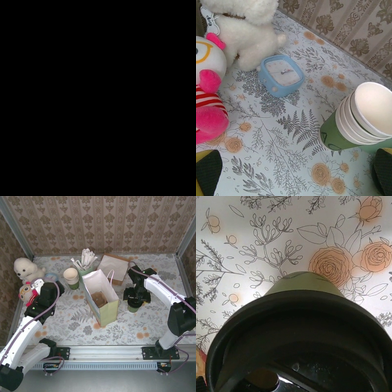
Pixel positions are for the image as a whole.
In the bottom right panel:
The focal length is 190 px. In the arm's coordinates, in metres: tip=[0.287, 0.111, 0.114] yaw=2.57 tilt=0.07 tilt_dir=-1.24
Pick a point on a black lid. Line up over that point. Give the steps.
Black lid: at (302, 340)
Where the gripper would land: (300, 383)
Offset right in the image ≈ 0.001 m
Offset up in the image ≈ 0.034 m
Image right, in the arm's axes = (cos(yaw), sin(yaw)) = (cos(2.57), sin(2.57)) = (-0.841, 0.541)
Image up, in the arm's axes = (-sin(yaw), cos(yaw)) = (-0.541, -0.841)
Move = offset right * image right + offset up * image up = 0.001 * (-0.841, 0.541) + 0.034 * (-0.541, -0.841) = (-0.019, -0.028) m
New position = tip + move = (0.287, 0.111) + (-0.019, -0.028) = (0.268, 0.083) m
Distance to move = sqrt((-0.019)^2 + (-0.028)^2) = 0.034 m
Already lined up (within 0.02 m)? 0.034 >= 0.02, so no
